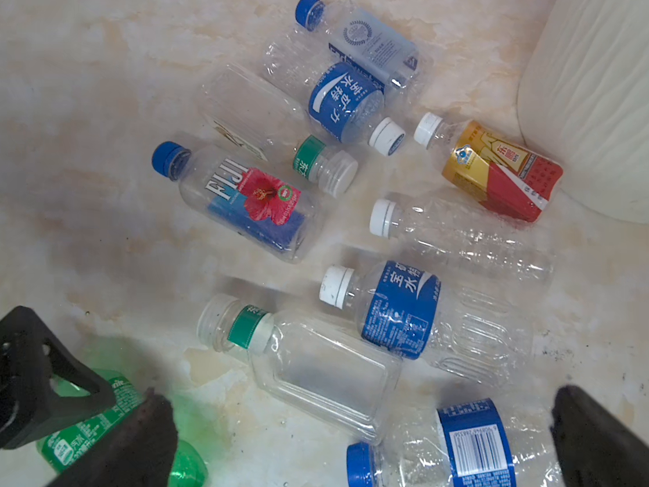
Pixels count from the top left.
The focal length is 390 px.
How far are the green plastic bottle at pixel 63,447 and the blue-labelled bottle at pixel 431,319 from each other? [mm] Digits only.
260
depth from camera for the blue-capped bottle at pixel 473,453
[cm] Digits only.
26.2
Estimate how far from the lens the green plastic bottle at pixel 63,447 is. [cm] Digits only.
25.8
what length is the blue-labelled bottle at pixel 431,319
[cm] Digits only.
18.8
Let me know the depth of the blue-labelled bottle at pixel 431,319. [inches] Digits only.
11.3
